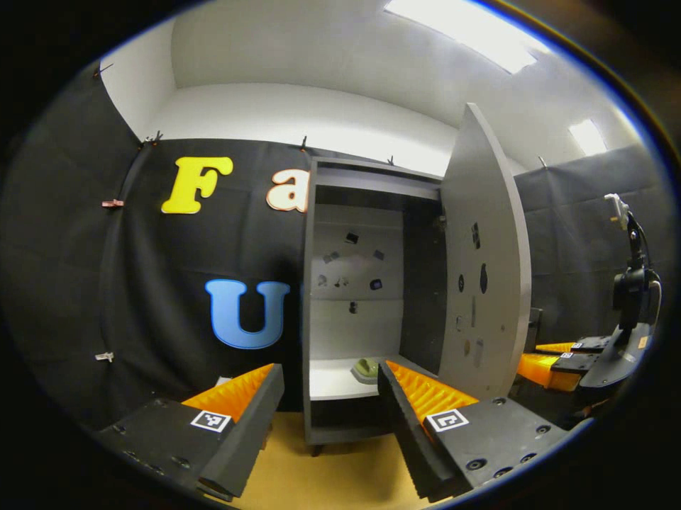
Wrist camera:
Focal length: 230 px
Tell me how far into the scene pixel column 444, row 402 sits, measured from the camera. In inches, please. 3.3 in from the camera.
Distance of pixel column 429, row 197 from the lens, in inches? Approximately 23.0 in.
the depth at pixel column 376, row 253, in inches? Roughly 32.3 in.
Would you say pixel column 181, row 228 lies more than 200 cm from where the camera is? No.
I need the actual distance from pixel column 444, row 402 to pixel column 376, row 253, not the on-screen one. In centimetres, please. About 74.6 cm.
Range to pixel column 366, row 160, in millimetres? Estimated at 1110 mm.
